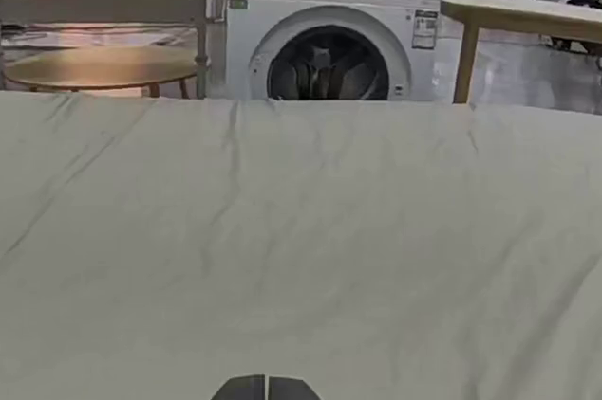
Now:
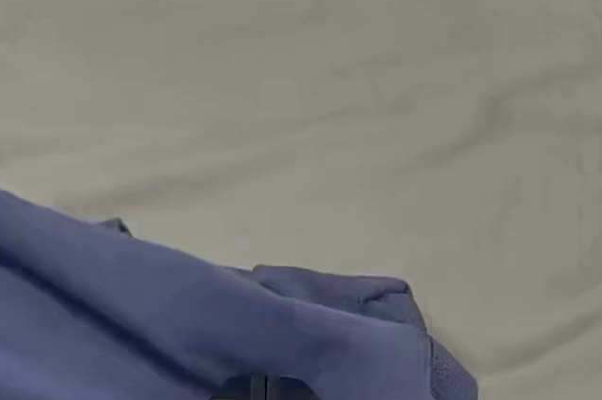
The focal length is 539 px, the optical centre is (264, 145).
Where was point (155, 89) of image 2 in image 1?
out of view
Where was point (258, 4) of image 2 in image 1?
out of view
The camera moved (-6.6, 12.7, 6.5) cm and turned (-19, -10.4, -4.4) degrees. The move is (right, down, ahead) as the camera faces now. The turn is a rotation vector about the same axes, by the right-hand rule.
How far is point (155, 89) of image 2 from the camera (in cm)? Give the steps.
Match in image 1: out of view, so can't triangulate
Estimated depth ≈ 22.7 cm
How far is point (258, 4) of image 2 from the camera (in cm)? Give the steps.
Match in image 1: out of view, so can't triangulate
Estimated depth ≈ 28.6 cm
